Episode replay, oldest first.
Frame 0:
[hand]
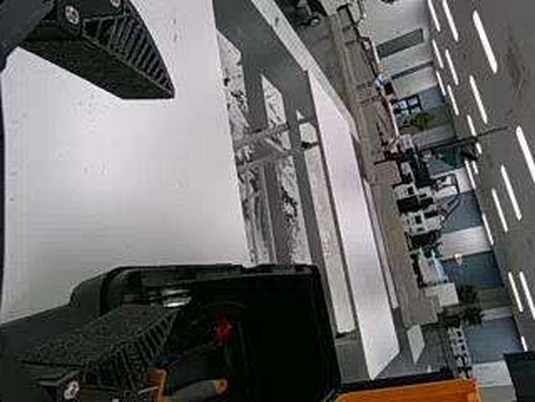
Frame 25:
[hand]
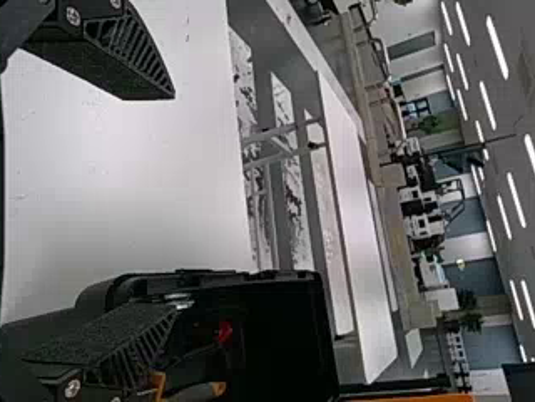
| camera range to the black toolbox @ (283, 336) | 54 cm |
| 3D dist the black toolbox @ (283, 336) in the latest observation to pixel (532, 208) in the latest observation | 710 cm |
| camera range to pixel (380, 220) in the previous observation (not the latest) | 636 cm |
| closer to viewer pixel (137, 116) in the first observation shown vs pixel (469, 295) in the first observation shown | pixel (137, 116) in the first observation shown |
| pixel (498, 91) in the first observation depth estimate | 574 cm |
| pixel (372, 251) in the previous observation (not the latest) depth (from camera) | 165 cm |
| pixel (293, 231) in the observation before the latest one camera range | 278 cm |
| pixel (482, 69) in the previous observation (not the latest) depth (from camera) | 632 cm |
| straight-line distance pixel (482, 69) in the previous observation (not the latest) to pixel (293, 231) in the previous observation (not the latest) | 585 cm |
